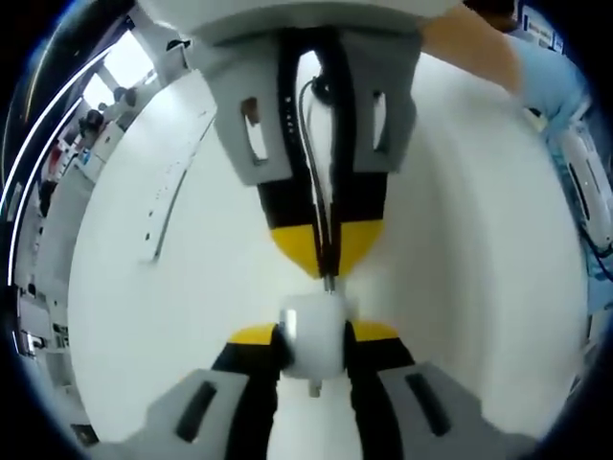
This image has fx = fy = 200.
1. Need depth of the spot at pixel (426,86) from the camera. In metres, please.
Approximately 0.200 metres.
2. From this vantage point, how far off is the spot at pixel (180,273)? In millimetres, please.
167 millimetres, roughly.
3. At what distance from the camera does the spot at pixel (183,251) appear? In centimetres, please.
Approximately 17.5 centimetres.
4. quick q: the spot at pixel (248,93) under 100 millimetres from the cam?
yes
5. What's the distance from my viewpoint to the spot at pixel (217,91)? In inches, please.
2.5 inches, roughly.
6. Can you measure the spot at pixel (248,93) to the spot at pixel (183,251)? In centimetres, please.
The distance is about 16.9 centimetres.
